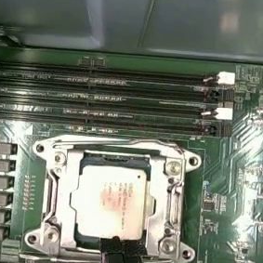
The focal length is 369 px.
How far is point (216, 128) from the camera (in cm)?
21.3
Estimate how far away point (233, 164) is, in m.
0.224
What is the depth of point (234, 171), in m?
0.223
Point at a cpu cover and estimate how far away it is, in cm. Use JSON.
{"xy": [116, 153], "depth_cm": 22.1}
